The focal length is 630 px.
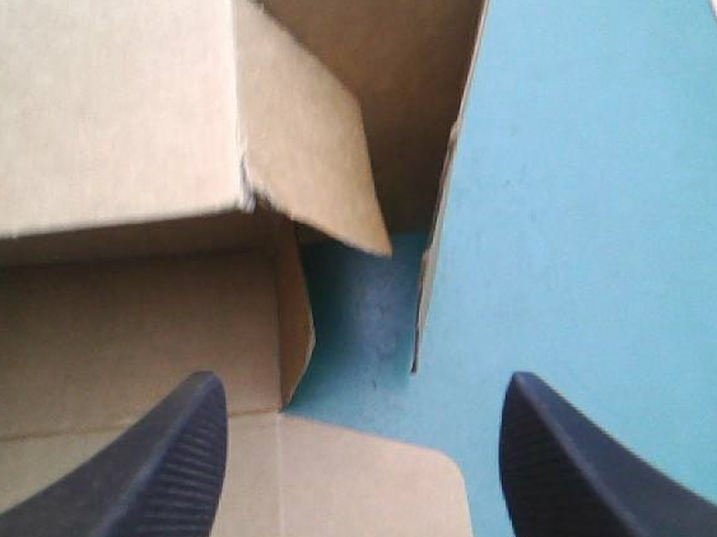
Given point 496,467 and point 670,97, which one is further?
point 670,97

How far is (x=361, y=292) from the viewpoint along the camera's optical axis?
0.386m

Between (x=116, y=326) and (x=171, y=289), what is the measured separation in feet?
0.122

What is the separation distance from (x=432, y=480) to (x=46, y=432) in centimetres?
21.2

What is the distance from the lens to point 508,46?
1.502 feet

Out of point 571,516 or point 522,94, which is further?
point 522,94

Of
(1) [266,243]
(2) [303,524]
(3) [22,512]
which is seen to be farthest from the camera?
(1) [266,243]

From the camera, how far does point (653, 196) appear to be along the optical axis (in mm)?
416

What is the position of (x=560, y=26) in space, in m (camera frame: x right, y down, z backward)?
(0.150, -0.180, -0.466)

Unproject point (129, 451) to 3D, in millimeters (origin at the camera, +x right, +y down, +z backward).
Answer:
(-32, 26, -89)

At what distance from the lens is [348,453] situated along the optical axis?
0.351m

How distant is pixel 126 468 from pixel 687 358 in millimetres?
370

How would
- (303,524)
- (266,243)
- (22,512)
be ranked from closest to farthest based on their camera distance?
(22,512), (303,524), (266,243)

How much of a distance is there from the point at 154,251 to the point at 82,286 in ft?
0.157

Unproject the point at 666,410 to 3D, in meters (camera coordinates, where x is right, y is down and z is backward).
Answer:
(0.176, 0.081, -0.366)

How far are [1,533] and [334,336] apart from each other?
0.308 metres

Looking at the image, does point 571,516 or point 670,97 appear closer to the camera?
point 571,516

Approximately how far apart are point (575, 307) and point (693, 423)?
0.089 metres

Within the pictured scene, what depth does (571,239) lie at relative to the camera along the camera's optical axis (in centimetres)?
40.4

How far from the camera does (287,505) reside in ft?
1.113

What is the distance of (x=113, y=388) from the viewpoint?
1.176ft

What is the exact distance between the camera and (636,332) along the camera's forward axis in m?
0.383

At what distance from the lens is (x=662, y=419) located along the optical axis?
364 millimetres
